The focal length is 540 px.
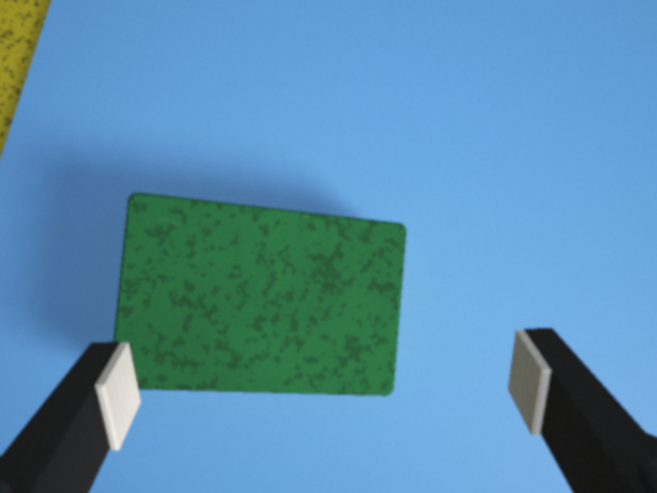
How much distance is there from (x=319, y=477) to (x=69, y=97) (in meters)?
0.197

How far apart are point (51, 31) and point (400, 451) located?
0.239 meters

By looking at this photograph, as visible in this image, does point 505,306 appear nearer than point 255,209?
No

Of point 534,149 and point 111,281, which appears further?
point 534,149

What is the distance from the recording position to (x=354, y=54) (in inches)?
9.98

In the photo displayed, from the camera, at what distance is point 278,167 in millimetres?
242

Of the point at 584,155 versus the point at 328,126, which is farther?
the point at 584,155

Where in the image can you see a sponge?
(258,299)

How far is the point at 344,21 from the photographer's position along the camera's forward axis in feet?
0.828

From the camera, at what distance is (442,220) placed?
0.864 feet

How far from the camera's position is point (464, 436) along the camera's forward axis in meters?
0.263

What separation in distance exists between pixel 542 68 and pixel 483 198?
0.077m

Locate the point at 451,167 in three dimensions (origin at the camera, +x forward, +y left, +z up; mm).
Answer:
(265, -61, 39)

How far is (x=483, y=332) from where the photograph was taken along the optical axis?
268 mm

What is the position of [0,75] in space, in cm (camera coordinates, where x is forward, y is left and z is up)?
(21.6, 13.2, 6.9)

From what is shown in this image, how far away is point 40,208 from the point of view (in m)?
0.216

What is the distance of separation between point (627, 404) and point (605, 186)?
0.118 m

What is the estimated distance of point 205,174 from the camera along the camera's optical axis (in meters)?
0.234
